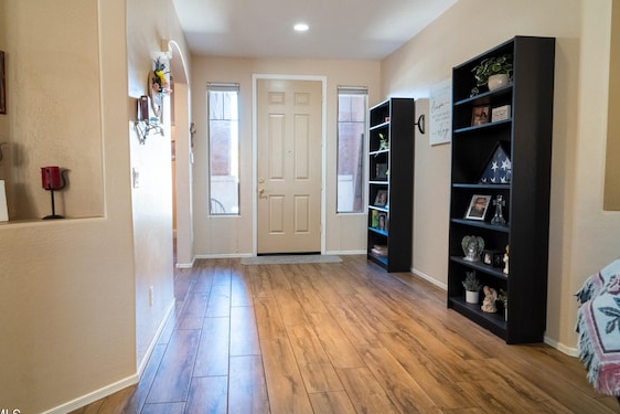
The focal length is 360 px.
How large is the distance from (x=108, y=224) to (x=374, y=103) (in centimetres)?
397

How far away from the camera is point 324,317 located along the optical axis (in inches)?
108

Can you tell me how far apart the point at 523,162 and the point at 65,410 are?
2.80m

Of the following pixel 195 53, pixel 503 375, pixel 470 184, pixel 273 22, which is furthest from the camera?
pixel 195 53

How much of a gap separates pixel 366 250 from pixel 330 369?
119 inches

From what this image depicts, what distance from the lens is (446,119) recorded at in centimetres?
335

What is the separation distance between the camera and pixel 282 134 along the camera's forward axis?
15.6 ft

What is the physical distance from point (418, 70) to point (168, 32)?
2.56 m

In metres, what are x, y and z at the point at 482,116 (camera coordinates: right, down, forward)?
(1.32, -0.69, 2.77)

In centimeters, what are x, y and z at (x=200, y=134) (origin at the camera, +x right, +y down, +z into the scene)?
(-141, -94, 449)

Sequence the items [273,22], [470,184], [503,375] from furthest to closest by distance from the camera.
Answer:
[273,22]
[470,184]
[503,375]

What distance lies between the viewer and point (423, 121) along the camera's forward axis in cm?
379

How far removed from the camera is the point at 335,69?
4.77 meters

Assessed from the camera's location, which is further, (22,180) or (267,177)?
(267,177)

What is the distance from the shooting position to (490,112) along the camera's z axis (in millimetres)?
2732

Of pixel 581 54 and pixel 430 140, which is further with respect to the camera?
pixel 430 140

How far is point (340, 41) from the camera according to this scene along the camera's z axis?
4058mm

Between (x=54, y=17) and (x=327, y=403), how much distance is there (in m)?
2.23

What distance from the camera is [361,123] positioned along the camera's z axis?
16.1 ft

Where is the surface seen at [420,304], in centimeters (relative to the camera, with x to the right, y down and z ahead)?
(94, 82, 308)

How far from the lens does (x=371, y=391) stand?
1795mm

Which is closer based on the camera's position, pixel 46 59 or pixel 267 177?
pixel 46 59

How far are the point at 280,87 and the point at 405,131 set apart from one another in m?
1.77
